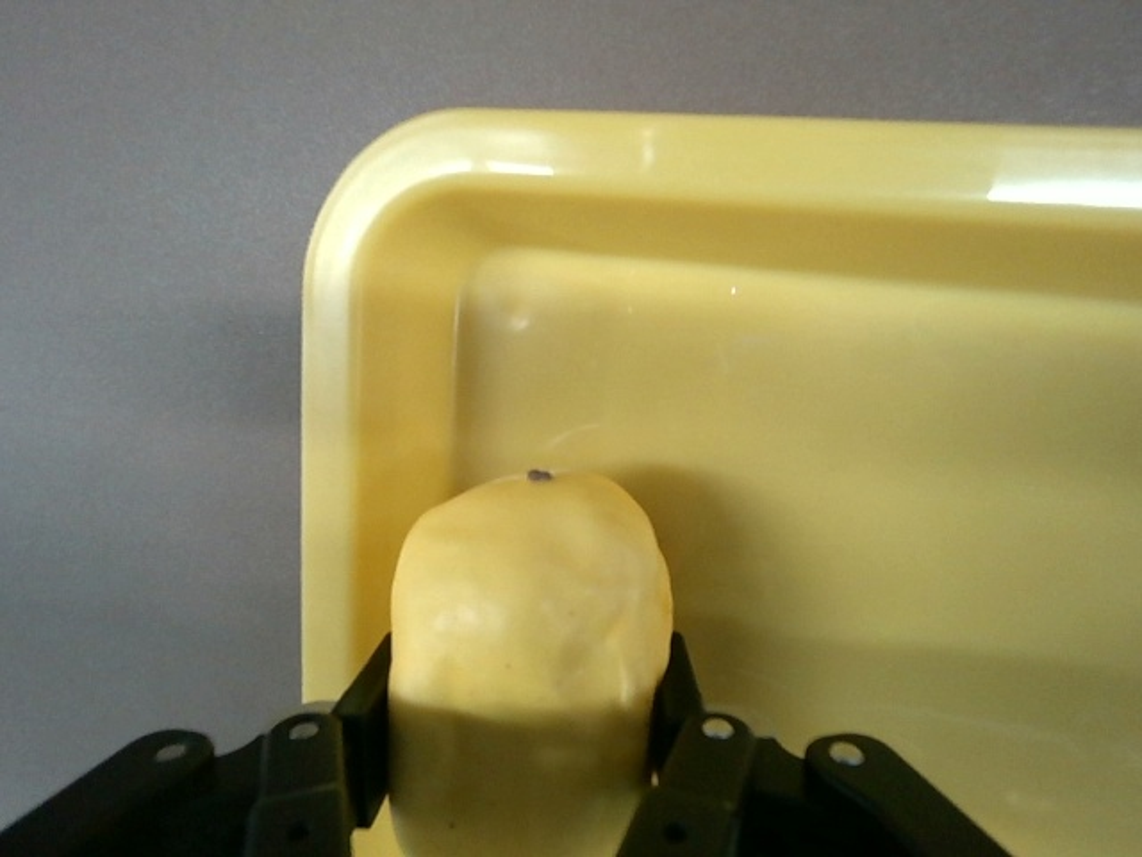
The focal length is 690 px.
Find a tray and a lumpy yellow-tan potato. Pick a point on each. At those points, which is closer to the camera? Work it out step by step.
Tray: at (846, 343), depth: about 15.6 cm
Lumpy yellow-tan potato: at (532, 606), depth: about 12.5 cm
Depths: 12.5 < 15.6
Answer: lumpy yellow-tan potato
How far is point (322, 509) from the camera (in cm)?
17.1
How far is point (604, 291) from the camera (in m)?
0.166
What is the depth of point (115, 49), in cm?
19.0
